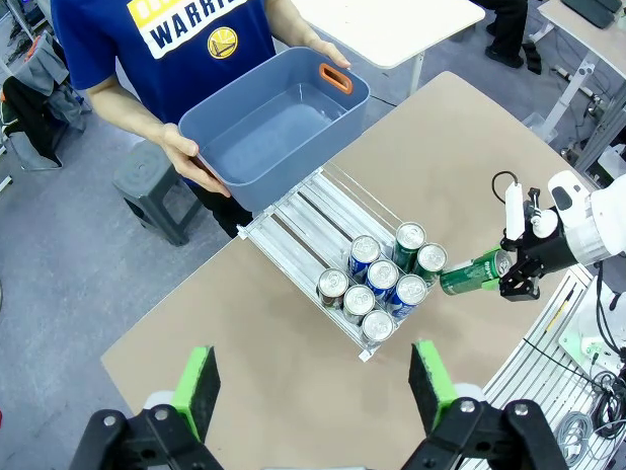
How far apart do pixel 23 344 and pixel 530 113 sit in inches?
134.30

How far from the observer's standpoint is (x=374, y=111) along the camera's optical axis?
206.4 centimetres

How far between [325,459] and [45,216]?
2217 millimetres

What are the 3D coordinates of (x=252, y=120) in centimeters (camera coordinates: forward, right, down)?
(64.1, -11.0, -21.0)

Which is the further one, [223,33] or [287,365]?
[287,365]

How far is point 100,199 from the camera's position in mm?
1899

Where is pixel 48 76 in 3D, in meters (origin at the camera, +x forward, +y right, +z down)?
(1.593, -1.556, -0.932)

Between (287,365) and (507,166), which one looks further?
(507,166)

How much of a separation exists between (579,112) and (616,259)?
1.11 metres

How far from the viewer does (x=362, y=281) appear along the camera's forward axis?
26.52 inches

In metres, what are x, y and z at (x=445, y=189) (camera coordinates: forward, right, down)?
(0.800, 0.304, -0.104)

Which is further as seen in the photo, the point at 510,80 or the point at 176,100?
the point at 510,80

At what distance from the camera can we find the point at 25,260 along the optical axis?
1762 millimetres

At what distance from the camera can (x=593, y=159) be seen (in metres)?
1.47

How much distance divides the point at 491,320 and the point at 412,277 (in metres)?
0.25

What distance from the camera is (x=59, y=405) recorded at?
4.684ft

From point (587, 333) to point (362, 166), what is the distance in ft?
2.39

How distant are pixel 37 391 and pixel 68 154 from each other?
153.9cm

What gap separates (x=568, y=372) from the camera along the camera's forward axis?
735mm

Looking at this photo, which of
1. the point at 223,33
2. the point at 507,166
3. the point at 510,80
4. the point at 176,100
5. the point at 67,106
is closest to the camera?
the point at 223,33

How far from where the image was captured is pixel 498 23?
6.276ft

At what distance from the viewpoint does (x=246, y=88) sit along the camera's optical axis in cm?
59.0

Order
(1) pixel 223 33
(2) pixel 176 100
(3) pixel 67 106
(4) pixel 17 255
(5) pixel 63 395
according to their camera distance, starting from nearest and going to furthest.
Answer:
1. (1) pixel 223 33
2. (2) pixel 176 100
3. (5) pixel 63 395
4. (4) pixel 17 255
5. (3) pixel 67 106
